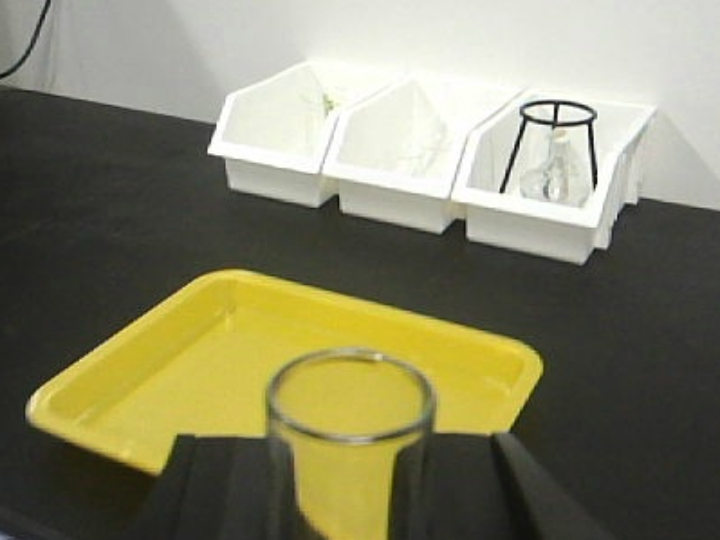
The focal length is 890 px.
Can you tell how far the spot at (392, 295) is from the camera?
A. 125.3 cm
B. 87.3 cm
B. 87.3 cm
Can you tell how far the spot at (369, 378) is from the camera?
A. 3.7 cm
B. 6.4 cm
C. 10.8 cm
C. 10.8 cm
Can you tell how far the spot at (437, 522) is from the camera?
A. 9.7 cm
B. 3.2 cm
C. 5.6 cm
A. 9.7 cm
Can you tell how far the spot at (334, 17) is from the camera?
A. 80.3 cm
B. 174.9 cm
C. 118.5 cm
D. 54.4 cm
C. 118.5 cm
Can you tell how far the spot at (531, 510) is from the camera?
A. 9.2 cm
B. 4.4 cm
A. 9.2 cm
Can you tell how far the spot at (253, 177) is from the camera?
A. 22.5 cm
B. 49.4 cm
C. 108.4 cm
C. 108.4 cm
